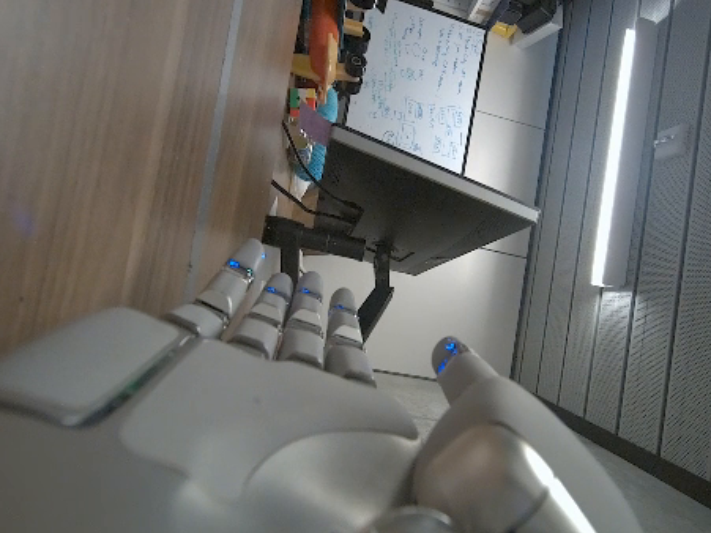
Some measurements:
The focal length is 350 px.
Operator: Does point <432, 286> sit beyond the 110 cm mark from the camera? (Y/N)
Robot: Y.
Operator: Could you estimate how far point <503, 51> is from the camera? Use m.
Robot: ~2.42 m.
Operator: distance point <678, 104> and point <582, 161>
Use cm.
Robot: ~56 cm.
